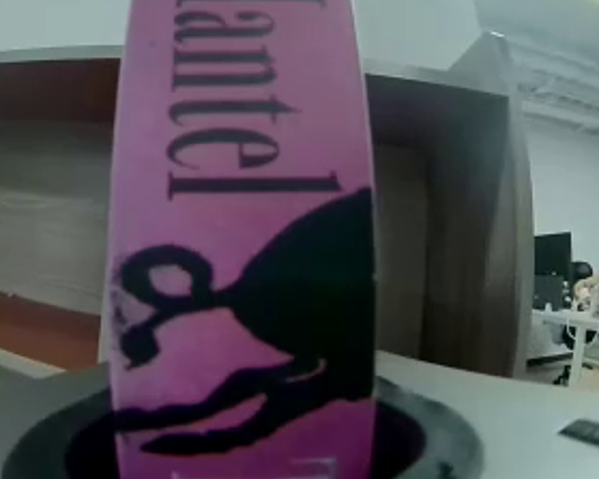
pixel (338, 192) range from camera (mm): 70
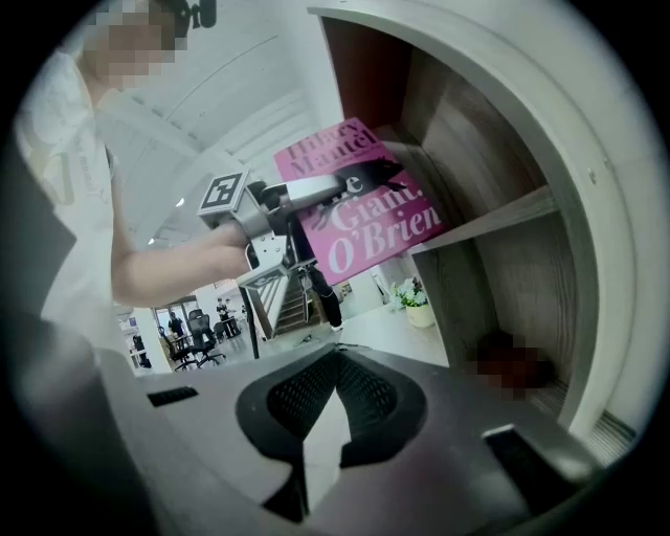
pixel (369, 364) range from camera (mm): 77
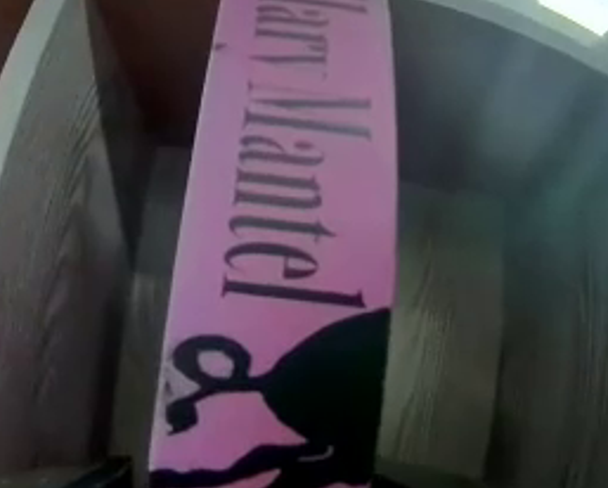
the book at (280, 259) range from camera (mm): 56
